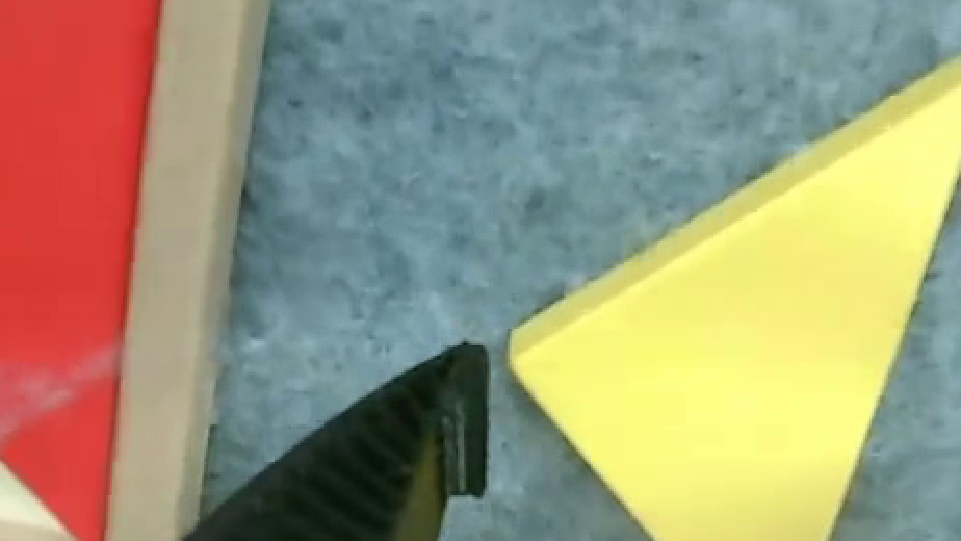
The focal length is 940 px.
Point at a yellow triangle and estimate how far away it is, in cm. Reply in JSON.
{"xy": [754, 383], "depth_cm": 12.5}
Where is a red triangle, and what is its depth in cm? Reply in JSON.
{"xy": [3, 157], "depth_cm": 11.4}
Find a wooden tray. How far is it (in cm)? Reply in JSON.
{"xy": [213, 113], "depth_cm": 11.2}
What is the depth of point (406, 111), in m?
0.120
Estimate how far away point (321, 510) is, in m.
0.091
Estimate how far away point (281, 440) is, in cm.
13.9
